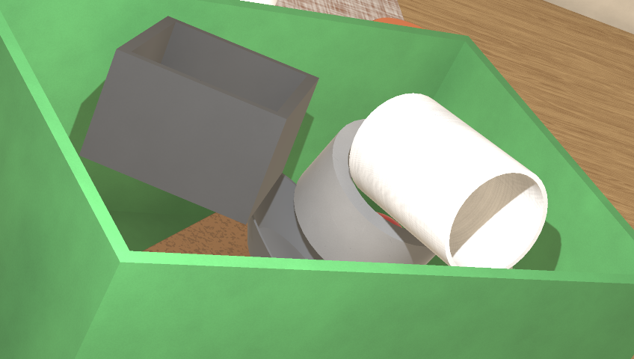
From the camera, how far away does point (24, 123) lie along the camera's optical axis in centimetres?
84.4

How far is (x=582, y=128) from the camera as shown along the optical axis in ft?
11.271

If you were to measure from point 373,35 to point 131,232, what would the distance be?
0.206 meters

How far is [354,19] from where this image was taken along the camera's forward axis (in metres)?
1.088

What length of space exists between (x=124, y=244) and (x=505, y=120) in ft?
1.319

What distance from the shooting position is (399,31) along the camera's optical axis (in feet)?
3.625

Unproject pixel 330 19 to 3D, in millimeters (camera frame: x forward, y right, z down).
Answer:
(1072, 9, -104)

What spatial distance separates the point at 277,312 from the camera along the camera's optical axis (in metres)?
0.829

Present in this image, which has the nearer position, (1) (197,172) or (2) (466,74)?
(1) (197,172)

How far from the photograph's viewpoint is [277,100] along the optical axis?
3.264ft

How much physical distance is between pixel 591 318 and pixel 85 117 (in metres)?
0.334

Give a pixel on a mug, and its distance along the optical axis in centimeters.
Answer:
(438,176), 93.9 centimeters

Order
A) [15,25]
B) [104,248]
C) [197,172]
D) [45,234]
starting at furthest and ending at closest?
[15,25], [197,172], [45,234], [104,248]

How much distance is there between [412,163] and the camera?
95.7 cm

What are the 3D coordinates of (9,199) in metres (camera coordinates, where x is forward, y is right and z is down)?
(0.853, -0.159, 0.010)

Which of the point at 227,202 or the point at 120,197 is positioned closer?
the point at 227,202

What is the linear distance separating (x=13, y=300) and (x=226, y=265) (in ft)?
0.406

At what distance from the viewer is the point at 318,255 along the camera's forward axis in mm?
1066
